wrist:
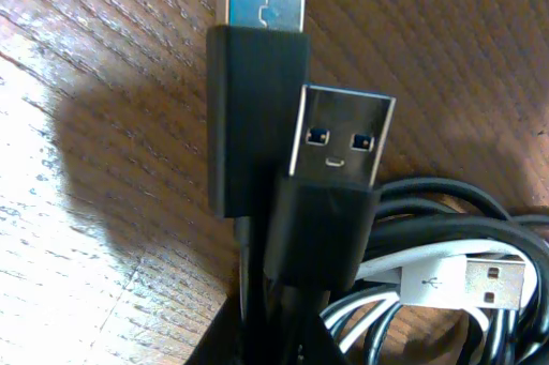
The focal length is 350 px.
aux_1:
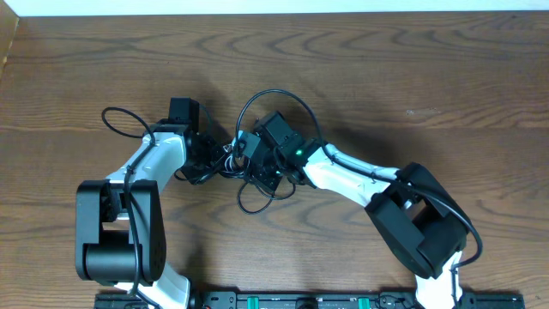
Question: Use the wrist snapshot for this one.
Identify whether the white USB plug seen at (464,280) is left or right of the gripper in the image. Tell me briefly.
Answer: To reach the white USB plug seen at (464,280), the hand has to go right.

